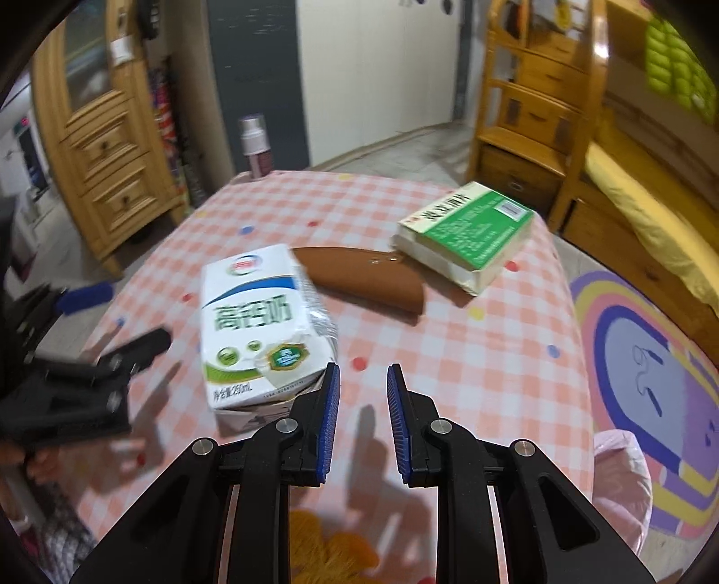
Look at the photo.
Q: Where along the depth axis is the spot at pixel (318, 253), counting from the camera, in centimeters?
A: I'd estimate 21.6 centimeters.
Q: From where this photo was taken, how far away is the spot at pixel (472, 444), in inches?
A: Estimated at 2.6 inches.
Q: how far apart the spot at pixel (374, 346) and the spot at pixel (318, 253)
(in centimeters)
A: Around 9.0 centimeters.
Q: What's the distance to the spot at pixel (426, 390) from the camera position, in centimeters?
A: It's roughly 15.5 centimeters from the lens.
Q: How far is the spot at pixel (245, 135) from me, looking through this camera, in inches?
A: 11.6 inches.
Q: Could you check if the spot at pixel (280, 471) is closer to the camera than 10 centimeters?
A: yes
